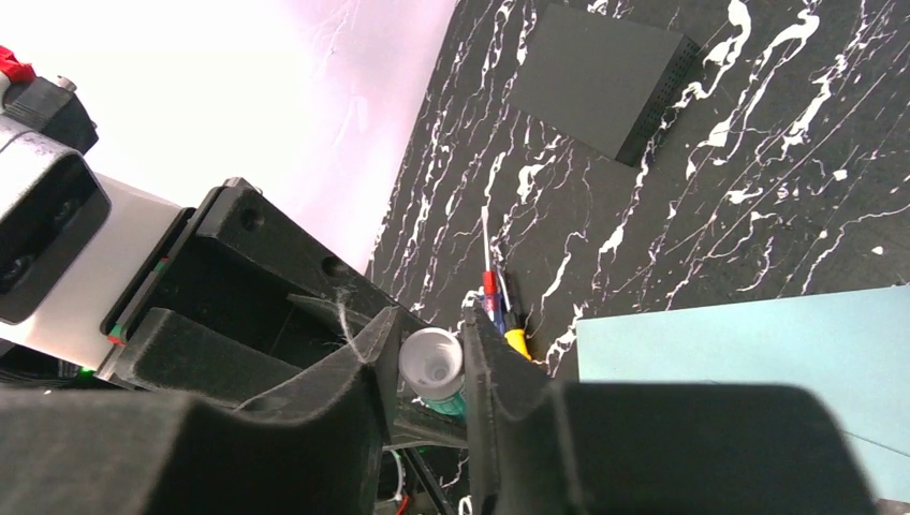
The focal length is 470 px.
> How far off are the gripper fingertips from the white cap @ 430,356?
0.013m
